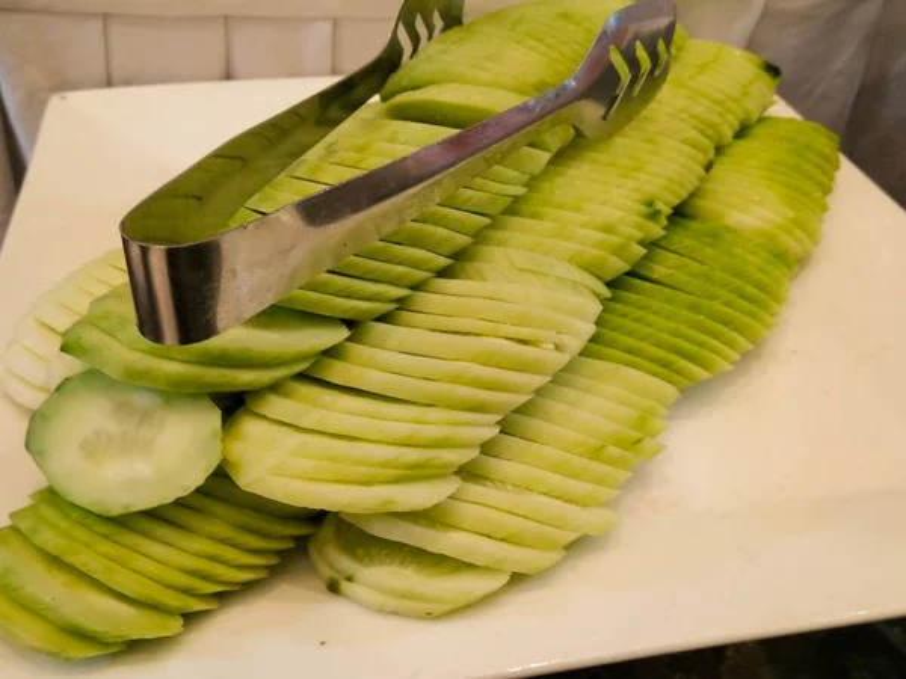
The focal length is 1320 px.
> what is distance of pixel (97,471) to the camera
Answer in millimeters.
about 316 millimeters
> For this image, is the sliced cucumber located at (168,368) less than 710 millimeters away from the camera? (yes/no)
yes
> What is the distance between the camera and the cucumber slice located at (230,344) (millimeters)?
about 322 millimeters
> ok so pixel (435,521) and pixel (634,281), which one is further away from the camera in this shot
pixel (634,281)
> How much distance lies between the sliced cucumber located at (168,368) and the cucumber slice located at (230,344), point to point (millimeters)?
about 16 millimeters
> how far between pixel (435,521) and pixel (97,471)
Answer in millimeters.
about 84 millimeters
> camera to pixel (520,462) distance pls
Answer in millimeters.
about 344 millimeters
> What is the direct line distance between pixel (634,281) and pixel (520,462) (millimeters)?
about 84 millimeters
